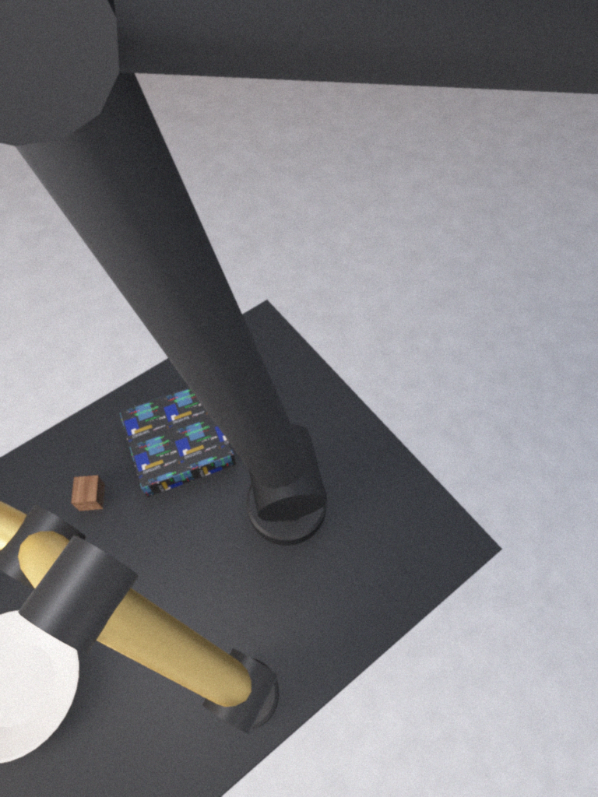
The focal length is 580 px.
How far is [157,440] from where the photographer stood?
0.867 m

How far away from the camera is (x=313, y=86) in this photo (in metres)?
2.742

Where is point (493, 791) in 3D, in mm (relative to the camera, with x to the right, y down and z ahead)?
(461, 933, 1367)

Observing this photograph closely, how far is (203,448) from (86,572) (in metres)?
0.440

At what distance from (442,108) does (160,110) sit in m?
1.299

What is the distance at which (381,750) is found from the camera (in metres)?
1.409

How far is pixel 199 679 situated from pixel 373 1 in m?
0.549

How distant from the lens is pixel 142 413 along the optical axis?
2.920 ft

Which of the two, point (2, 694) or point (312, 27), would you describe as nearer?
point (312, 27)

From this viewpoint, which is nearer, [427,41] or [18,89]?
[18,89]

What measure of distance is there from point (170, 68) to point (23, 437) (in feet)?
5.923

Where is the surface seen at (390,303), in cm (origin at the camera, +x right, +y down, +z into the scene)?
(33.3, -34.7, 209.3)

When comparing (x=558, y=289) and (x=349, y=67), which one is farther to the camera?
(x=558, y=289)

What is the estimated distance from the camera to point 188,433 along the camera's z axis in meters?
0.872

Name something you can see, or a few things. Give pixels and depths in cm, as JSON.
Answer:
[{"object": "block", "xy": [88, 493], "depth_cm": 83.1}]

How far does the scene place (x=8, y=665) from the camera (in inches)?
29.43

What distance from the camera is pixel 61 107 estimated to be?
0.230 meters

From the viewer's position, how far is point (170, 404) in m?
0.898
